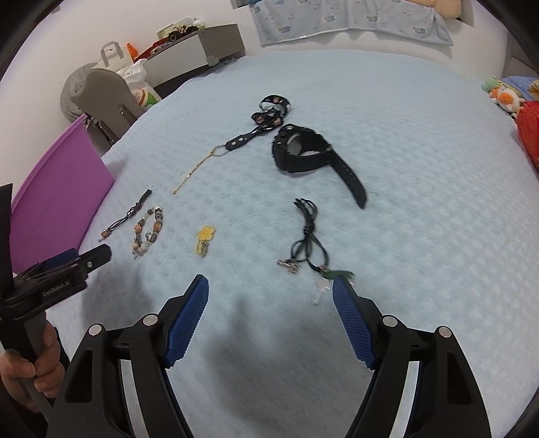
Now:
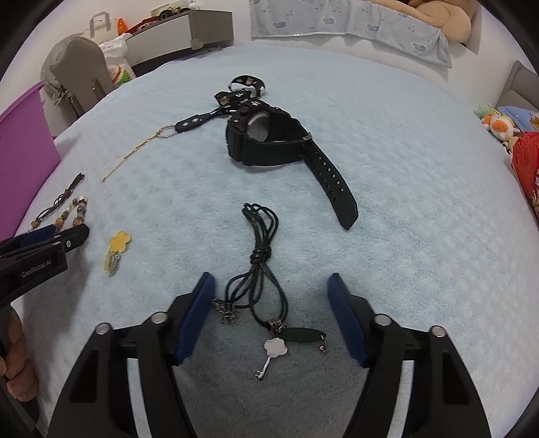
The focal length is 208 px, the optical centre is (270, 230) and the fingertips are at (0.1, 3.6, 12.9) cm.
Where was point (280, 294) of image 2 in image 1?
[323, 251]
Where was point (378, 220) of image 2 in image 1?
[383, 201]
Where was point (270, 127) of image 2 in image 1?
[302, 142]
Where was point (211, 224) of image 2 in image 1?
[273, 213]
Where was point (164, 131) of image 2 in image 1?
[217, 150]
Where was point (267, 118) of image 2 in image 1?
[299, 136]
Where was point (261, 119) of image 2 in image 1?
[296, 137]
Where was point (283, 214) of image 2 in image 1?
[320, 203]
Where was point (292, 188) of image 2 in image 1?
[323, 185]
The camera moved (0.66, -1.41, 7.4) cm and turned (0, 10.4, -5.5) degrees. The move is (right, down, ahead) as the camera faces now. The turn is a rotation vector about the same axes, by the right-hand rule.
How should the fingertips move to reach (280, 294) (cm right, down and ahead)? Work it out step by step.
Same point in image 1: (323, 251)
Lens distortion: small
Without the rotation = (323, 251) rotated by (0, -10.4, 5.5) degrees = (282, 253)
Parallax in y = 253 - 294 = -41 px
Pixels from centre = 253 - 230 = 23 px
Depth = (focal length · move down - pixels from centre · move ahead) / parallax = (208 · (-1.41) - 23 · 7.4) / (-41) = (-293.28 - 170.2) / (-41) = -463.48 / (-41) = 11.3 cm
Right of the camera = (x - centre x) · depth / focal length = (280 - 270) · 11.3 / 208 = 0.5 cm
Down from the camera = (y - centre y) · depth / focal length = (294 - 230) · 11.3 / 208 = 3.5 cm
From the fingertips = (right, down, depth) - fingertips = (0.5, 3.5, 11.3) - (0.1, 3.6, 12.9) = (0.4, -0.1, -1.6) cm
Between the fingers? yes
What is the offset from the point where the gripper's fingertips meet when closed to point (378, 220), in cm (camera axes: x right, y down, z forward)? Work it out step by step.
Same point in image 1: (383, 201)
Lens distortion: too large to triangulate
Estimated depth ≈ 13.6 cm
Right of the camera ≈ 7.8 cm
Down from the camera ≈ -0.7 cm
From the fingertips = (right, down, depth) - fingertips = (7.8, -0.7, 13.6) - (0.1, 3.6, 12.9) = (7.7, -4.3, 0.7) cm
Between the fingers? no
